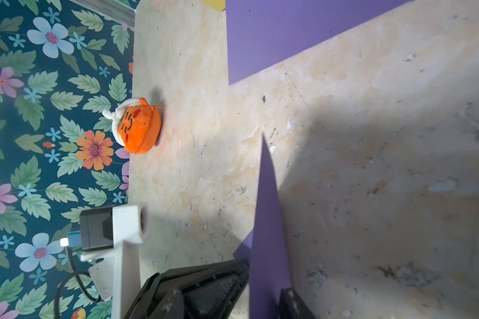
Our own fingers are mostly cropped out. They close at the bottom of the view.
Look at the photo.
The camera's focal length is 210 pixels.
If the gripper were to line up with the orange plush toy, would it shift left or right? -> left
how much further forward from the fingertips to the orange plush toy
Roughly is fine. -> approx. 30cm
